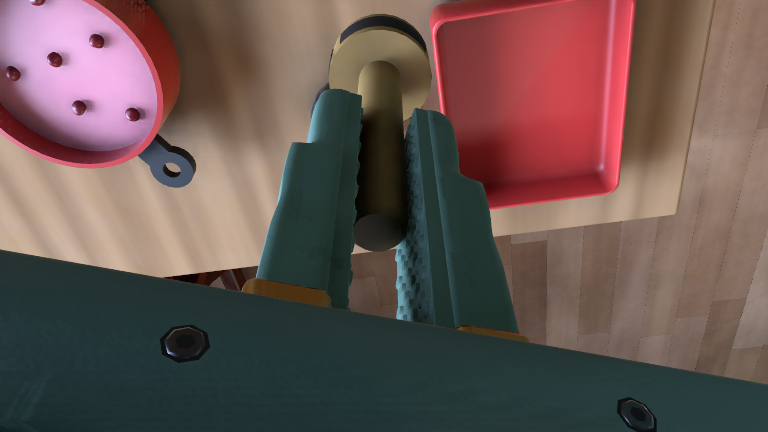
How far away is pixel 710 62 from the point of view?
49.75 inches

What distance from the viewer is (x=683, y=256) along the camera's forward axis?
160.2cm

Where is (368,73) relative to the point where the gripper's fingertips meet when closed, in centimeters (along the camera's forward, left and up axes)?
(1.8, 0.3, 2.0)

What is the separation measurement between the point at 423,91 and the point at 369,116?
0.040 metres

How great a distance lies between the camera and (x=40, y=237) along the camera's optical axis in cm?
52.9

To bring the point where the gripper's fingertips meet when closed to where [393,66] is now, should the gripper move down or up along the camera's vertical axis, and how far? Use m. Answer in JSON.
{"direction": "up", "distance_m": 0.024}

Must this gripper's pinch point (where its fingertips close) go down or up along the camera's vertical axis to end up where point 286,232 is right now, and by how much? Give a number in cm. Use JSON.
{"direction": "down", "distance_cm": 2.4}

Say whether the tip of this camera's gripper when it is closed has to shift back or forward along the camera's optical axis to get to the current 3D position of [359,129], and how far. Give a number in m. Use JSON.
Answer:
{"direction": "back", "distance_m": 0.021}

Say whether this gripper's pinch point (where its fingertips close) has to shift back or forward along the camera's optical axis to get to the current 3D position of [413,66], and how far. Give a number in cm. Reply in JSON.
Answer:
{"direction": "forward", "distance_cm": 2.5}

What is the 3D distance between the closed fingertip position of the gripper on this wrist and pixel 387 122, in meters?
0.008

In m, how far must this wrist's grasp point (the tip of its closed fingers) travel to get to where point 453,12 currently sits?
0.258

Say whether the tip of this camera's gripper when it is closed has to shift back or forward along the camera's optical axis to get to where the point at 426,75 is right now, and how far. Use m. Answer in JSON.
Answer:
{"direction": "forward", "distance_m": 0.026}

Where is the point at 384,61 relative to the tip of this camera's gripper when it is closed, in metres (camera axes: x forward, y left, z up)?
(0.023, -0.001, 0.025)

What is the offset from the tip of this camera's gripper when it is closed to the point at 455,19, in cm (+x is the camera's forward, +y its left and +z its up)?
(22.3, -4.7, 10.5)

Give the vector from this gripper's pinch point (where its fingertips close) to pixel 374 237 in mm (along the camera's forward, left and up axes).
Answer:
(-32, 1, -26)

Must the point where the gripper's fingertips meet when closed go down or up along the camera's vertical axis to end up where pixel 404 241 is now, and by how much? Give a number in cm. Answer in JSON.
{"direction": "down", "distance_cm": 2.7}

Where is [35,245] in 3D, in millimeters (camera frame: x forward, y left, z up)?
(535, 321, -27)

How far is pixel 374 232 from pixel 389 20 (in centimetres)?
8.4

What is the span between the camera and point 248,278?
165.3 centimetres
